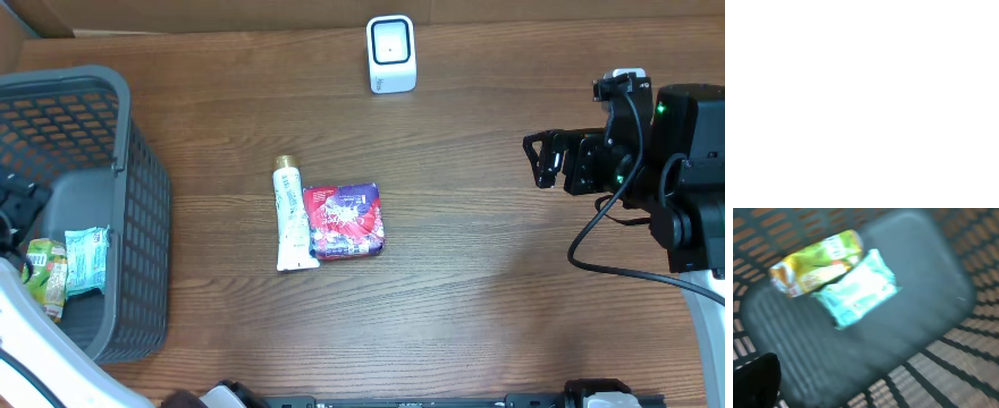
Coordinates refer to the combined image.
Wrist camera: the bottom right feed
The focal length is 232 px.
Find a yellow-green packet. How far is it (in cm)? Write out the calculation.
Position in the image: (816, 262)
Endpoints: (774, 285), (861, 244)
Size in pixels = √((861 - 774)² + (285 - 244)²) = 96 px
Actual size ≈ 13.7 cm
Depth = focal length × actual size / size in pixels = 232 × 13.7 / 96 = 33.1 cm
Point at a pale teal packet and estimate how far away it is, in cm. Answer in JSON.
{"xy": [858, 288], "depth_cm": 36.0}
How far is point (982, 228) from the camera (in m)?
0.331
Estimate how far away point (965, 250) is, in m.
0.386
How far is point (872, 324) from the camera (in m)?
0.385
